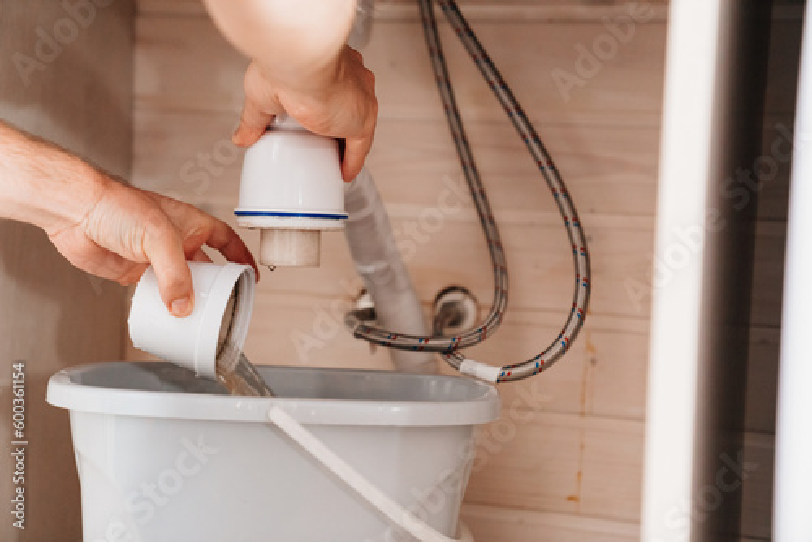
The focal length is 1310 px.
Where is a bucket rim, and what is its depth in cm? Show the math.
Location: (257, 408)
Edges: (49, 391), (497, 408)
Apparent size = √((497 − 49)² + (408 − 391)²) = 448 px
True size ≈ 34.0 cm
Distance from the camera = focal length × true size / apparent size = 1310 × 34.0 / 448 = 99.4 cm
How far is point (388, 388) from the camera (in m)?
1.164
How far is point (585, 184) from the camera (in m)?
1.307
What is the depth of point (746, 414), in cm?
92.4
